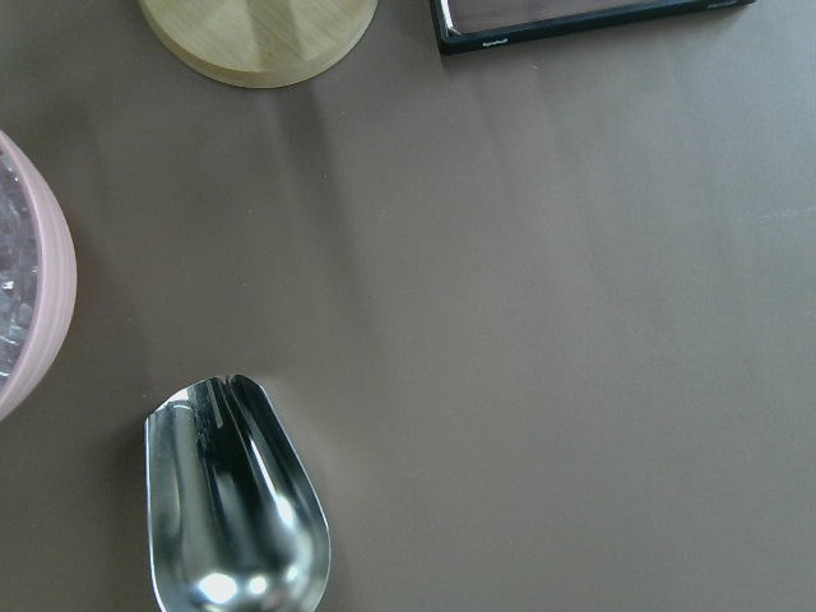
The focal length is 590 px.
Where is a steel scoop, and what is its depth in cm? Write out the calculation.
Pixel: (236, 522)
Edge pixels: (148, 497), (314, 492)
Apparent size = sqrt((314 - 148)^2 + (497 - 492)^2) = 166 px
Physical size ≈ 9.2 cm
Depth = focal length * physical size / apparent size = 590 * 9.2 / 166 = 32.7 cm
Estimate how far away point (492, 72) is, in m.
0.372
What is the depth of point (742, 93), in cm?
37.7
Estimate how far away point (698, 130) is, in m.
0.375
